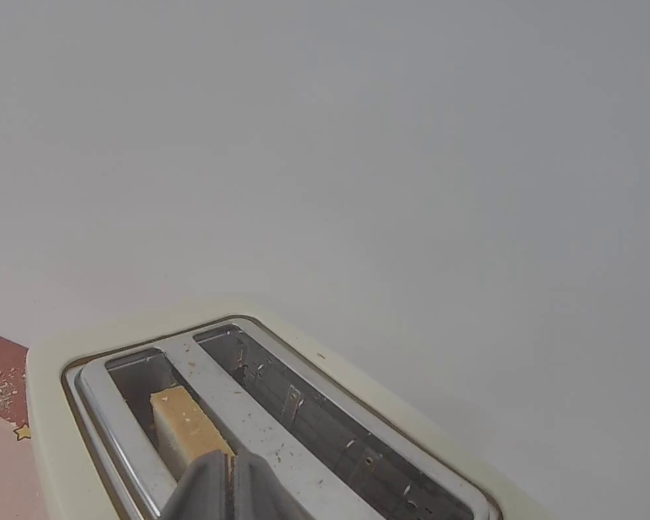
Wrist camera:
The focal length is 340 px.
Prompt: What depth does the camera see the spot at x=276, y=60 at, in m? Format: JSON
Response: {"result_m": 0.194}

Prompt: What depth does the camera see the spot at x=151, y=37 at, in m? Format: JSON
Response: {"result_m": 0.186}

Prompt: What depth does the camera see the spot at x=249, y=327 at, in m? Format: JSON
Response: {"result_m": 0.165}

Prompt: What depth does the camera see the spot at x=126, y=363 at, in m? Format: JSON
Response: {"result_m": 0.116}

Prompt: What depth does the camera see the spot at x=267, y=210 at, in m? Format: JSON
Response: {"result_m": 0.222}

Prompt: What depth does the camera see the spot at x=101, y=379 at, in m? Format: JSON
Response: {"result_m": 0.104}

Prompt: How far from the camera would you say the spot at x=121, y=499 is, in m? Format: JSON
Response: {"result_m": 0.068}

Prompt: what is distance between the spot at x=101, y=379 and the spot at x=249, y=327
In m, please. Format: JSON
Response: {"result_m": 0.076}

